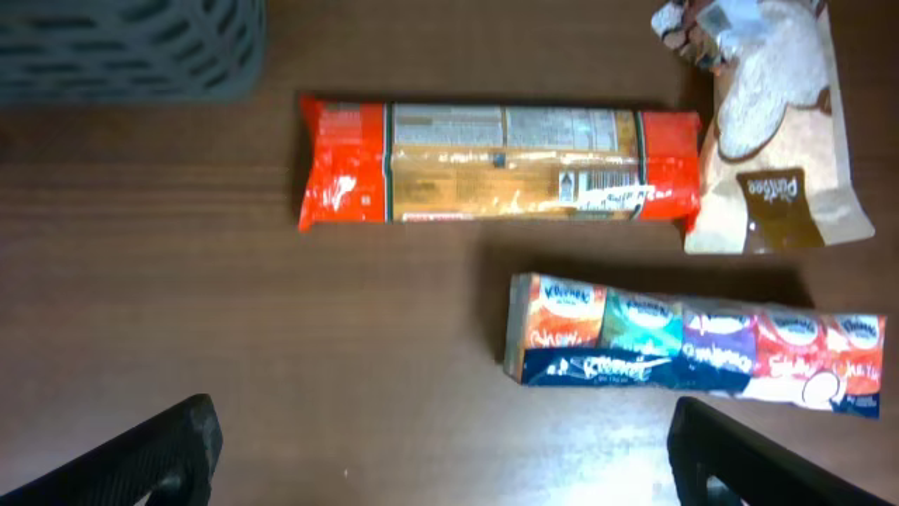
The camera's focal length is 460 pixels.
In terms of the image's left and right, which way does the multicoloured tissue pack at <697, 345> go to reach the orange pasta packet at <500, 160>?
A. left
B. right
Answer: A
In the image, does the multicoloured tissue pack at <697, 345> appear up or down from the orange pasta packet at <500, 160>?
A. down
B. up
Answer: A
